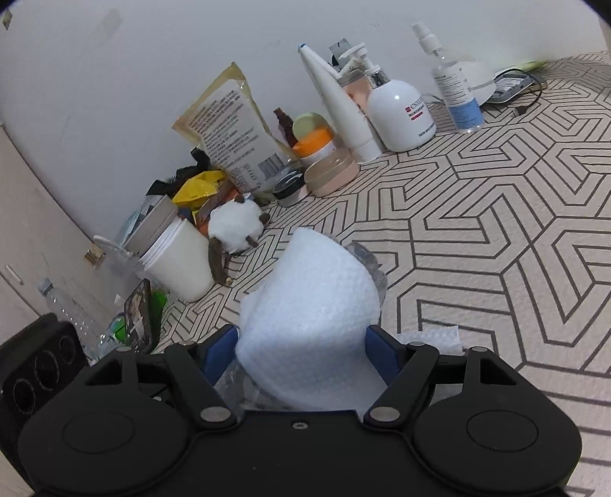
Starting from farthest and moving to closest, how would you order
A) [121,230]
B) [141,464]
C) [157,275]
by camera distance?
[121,230] > [157,275] > [141,464]

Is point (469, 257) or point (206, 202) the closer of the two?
point (469, 257)

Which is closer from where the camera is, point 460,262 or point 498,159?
point 460,262

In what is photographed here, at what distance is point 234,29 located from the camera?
1.303 ft

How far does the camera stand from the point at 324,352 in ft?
0.392

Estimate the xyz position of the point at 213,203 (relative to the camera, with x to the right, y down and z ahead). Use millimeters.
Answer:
(-153, -77, 459)

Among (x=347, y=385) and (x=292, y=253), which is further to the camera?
(x=292, y=253)

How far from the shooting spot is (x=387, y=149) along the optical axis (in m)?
0.361

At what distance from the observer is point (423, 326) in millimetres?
152

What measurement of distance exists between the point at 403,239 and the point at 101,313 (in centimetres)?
102.5

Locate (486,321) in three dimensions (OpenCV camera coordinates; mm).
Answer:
(97, 37, 127)

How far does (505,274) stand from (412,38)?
42.7 cm

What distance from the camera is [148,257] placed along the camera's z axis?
331mm

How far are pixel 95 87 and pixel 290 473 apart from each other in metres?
0.833

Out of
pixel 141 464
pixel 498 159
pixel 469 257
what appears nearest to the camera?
pixel 141 464

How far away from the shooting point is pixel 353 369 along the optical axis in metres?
0.121

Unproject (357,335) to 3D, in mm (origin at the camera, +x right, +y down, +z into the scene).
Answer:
(24, 39, 124)

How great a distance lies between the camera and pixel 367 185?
0.321 m

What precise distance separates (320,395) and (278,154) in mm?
372

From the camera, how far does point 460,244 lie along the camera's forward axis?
0.176 meters

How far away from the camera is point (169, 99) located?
0.510 m

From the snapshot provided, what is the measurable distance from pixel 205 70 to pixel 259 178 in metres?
0.268

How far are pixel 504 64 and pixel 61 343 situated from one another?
0.632m
